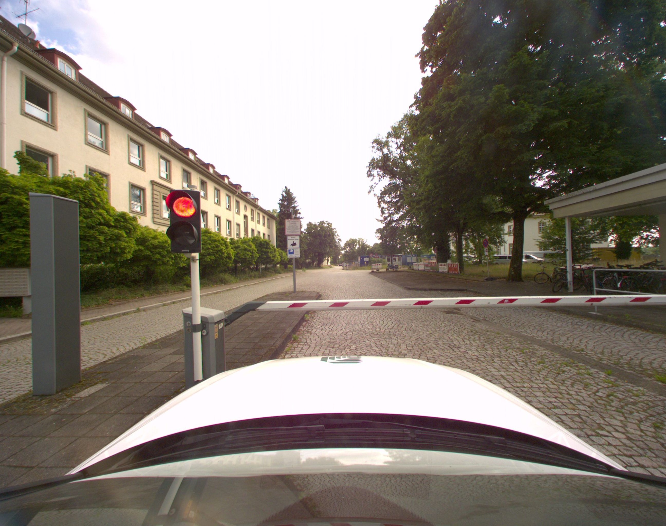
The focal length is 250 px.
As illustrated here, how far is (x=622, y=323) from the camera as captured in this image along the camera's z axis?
567 centimetres

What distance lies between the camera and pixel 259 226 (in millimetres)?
46105

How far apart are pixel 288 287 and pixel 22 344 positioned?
36.8 ft

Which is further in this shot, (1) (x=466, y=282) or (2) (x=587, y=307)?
(1) (x=466, y=282)

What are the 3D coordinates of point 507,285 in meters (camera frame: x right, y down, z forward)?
(9.05, 1.27, 13.25)

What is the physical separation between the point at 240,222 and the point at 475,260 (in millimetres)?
38432

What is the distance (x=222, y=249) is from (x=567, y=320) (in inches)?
777

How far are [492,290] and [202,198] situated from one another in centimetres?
1279

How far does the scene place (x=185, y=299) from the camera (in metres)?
13.4

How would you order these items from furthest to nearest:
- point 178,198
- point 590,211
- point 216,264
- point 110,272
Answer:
point 216,264, point 110,272, point 590,211, point 178,198

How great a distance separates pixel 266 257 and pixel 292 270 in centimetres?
2209

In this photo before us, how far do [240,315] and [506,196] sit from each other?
47.6 feet

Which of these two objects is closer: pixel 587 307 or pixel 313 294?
pixel 587 307

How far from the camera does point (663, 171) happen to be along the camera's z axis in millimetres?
6697

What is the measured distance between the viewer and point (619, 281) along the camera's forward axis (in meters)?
7.96

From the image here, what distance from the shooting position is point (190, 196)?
241cm

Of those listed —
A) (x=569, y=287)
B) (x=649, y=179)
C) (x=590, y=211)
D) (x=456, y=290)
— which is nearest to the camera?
(x=649, y=179)

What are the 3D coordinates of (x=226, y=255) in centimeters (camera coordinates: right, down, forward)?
(-895, -44, 2010)

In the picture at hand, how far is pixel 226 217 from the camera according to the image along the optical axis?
33153 mm

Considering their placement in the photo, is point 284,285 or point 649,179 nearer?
point 649,179

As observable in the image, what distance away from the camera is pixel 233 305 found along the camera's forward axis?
971cm

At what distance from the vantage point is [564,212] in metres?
9.88

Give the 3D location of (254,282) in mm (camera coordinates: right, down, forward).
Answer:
(-8009, 1981, 24050)
